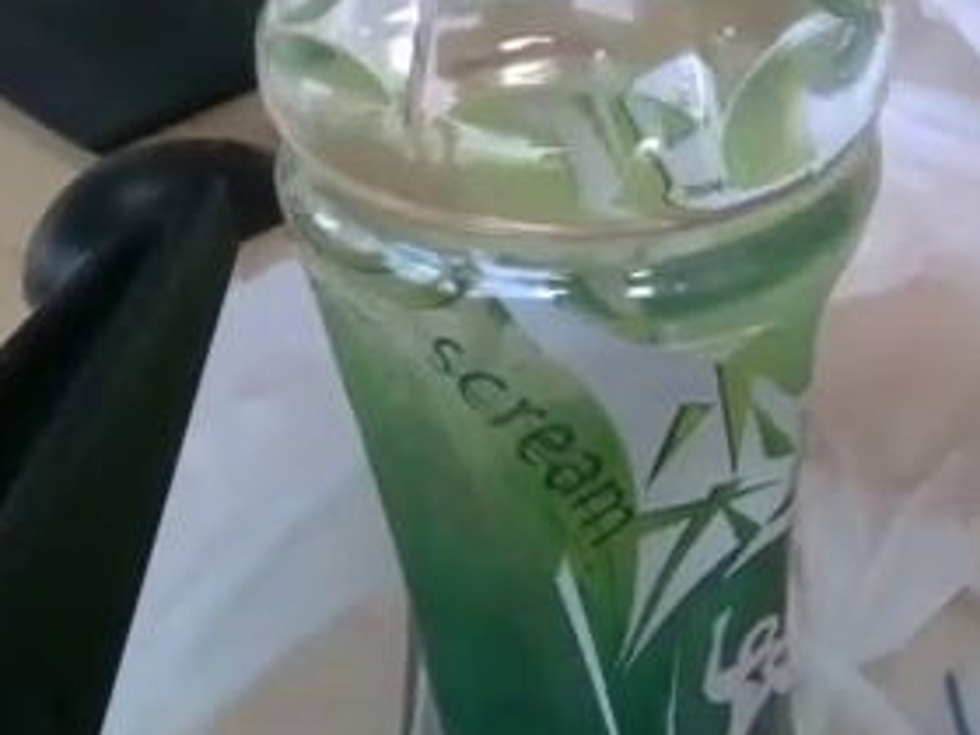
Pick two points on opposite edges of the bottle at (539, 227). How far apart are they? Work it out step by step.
Physical span ~ 5.4 cm
Edges: (292, 227), (859, 227)
Span in the image = 859 - 292 = 567 px
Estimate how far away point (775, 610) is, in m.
0.153
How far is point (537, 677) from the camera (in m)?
0.138
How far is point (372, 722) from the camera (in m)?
0.198
